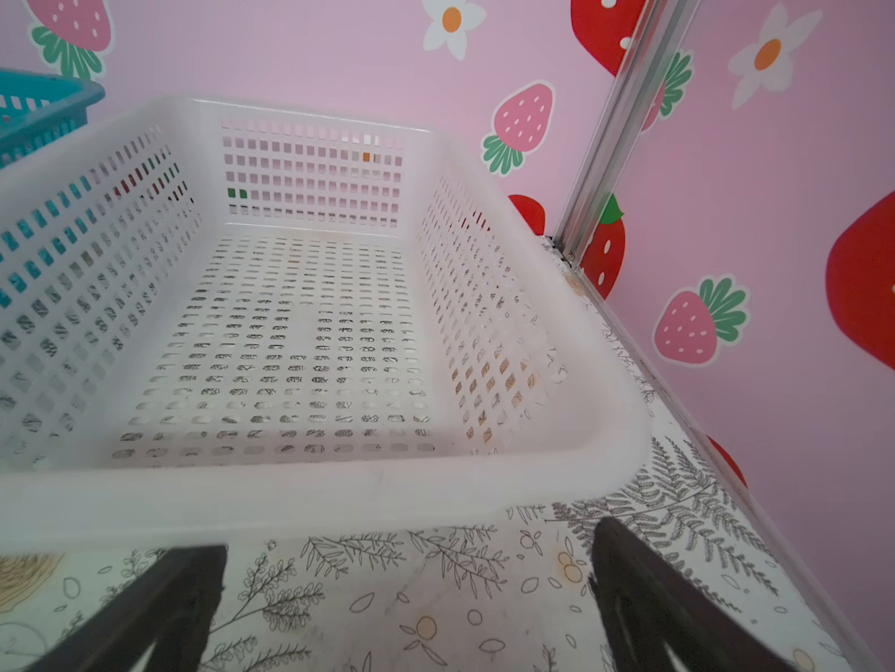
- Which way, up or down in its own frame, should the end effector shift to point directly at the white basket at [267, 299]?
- Move the gripper down.
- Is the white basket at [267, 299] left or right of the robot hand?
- Hmm, left.
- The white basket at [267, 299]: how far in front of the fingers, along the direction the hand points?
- 0.213 m or so.
